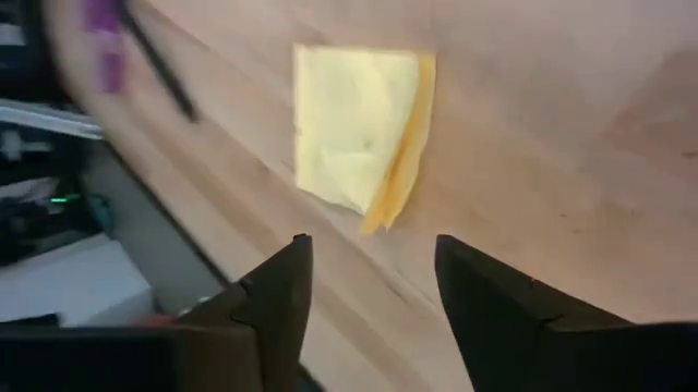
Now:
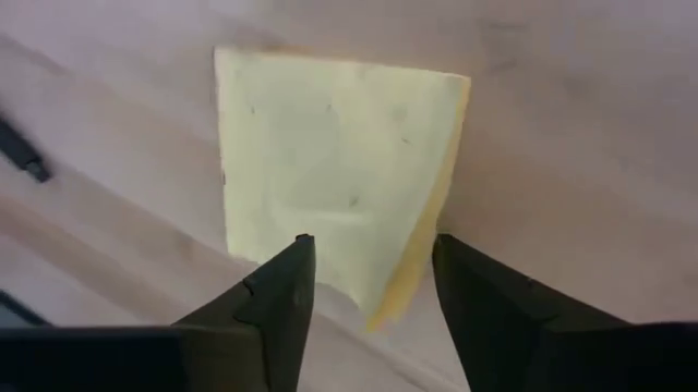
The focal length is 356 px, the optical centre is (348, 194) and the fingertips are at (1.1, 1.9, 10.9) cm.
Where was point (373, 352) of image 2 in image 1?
[370, 262]
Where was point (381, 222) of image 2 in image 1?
[381, 158]
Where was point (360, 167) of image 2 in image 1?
[370, 121]
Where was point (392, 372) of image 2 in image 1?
[381, 283]
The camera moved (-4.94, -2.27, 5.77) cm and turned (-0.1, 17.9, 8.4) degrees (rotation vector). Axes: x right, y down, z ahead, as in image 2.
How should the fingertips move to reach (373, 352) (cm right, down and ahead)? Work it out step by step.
In image 1: (370, 262)
Lens distortion: small
With the camera's turn undone = (370, 262) rotated by (0.1, -17.9, -8.4) degrees = (267, 267)
Parallax in x = 267 - 373 = -106 px
Pixels from centre = 267 - 348 = -81 px
Depth = (focal length · move right - pixels from centre · move ahead) / parallax = (356 · (-4.94) - (-81) · 5.77) / (-106) = (-1758.64 - (-467.37)) / (-106) = -1291.27 / (-106) = 12.2 cm
Right of the camera = (x - centre x) · depth / focal length = (373 - 348) · 12.2 / 356 = 0.9 cm
Down from the camera = (y - centre y) · depth / focal length = (352 - 194) · 12.2 / 356 = 5.4 cm
From the fingertips = (right, down, depth) - fingertips = (0.9, 5.4, 12.2) - (1.1, 1.9, 10.9) = (-0.2, 3.5, 1.3) cm
Between the fingers? no
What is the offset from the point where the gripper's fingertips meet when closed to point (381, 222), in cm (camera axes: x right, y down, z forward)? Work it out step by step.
In image 1: (381, 158)
Lens distortion: small
With the camera's turn undone = (381, 158) rotated by (0.1, -17.9, -8.4) degrees = (263, 160)
Parallax in x = 263 - 381 = -118 px
Pixels from centre = 263 - 348 = -85 px
Depth = (focal length · move right - pixels from centre · move ahead) / parallax = (356 · (-4.94) - (-85) · 5.77) / (-118) = (-1758.64 - (-490.45)) / (-118) = -1268.19 / (-118) = 10.7 cm
Right of the camera = (x - centre x) · depth / focal length = (381 - 348) · 10.7 / 356 = 1.0 cm
Down from the camera = (y - centre y) · depth / focal length = (222 - 194) · 10.7 / 356 = 0.8 cm
From the fingertips = (right, down, depth) - fingertips = (1.0, 0.8, 10.7) - (1.1, 1.9, 10.9) = (-0.1, -1.1, -0.2) cm
Between the fingers? yes
